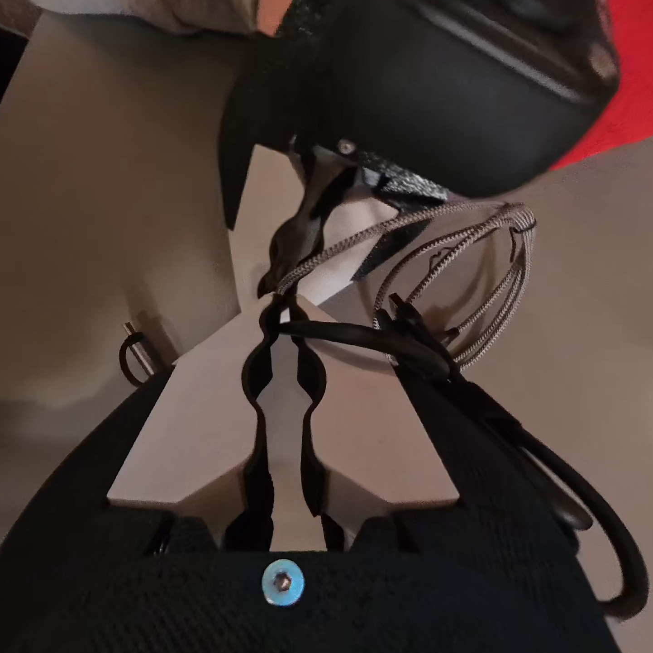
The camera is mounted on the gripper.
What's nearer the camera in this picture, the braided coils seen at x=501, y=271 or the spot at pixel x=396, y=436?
Going with the spot at pixel x=396, y=436.

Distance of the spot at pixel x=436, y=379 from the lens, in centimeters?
11.8 cm, roughly.

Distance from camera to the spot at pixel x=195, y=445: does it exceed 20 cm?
no

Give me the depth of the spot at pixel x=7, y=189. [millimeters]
I'd estimate 182 mm.

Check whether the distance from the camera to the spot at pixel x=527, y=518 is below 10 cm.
yes

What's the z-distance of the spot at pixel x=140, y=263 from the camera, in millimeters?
Around 201 mm.

